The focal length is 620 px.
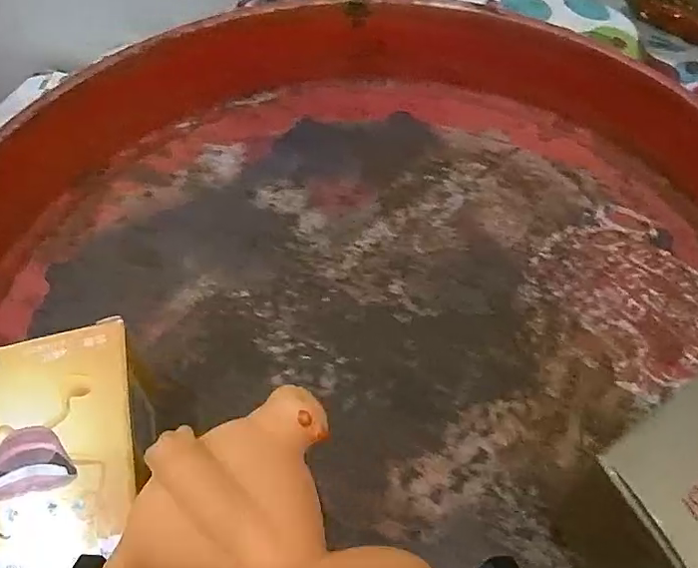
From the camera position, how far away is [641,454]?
11.5cm

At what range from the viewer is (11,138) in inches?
7.73

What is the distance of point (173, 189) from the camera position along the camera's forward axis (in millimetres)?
223

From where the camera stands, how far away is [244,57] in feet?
0.796

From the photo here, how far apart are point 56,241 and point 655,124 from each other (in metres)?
0.234

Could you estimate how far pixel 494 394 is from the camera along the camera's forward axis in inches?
6.77

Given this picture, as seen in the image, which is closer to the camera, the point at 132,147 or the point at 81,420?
the point at 81,420

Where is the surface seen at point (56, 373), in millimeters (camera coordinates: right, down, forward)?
(-74, 21, 141)

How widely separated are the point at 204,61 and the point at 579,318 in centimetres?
17.3

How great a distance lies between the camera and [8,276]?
0.199 meters

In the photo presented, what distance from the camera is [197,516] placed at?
96mm

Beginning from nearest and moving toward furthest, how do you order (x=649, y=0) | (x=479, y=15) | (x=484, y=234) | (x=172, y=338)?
(x=172, y=338) < (x=484, y=234) < (x=479, y=15) < (x=649, y=0)

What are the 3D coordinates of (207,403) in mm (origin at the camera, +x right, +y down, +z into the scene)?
(-40, 34, 169)

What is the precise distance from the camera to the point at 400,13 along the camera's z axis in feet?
0.784

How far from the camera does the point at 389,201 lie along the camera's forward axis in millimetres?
218

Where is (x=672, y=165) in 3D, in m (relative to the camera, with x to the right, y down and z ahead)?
(0.130, -0.053, 0.222)

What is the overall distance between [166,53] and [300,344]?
5.29 inches

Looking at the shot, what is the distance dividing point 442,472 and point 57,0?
0.550 metres

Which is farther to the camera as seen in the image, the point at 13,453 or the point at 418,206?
the point at 418,206

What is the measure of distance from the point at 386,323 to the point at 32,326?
0.383 ft

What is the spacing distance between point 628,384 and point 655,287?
4.3 centimetres

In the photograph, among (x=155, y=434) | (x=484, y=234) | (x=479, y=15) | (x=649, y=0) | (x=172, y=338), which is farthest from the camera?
(x=649, y=0)

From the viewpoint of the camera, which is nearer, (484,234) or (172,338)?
(172,338)
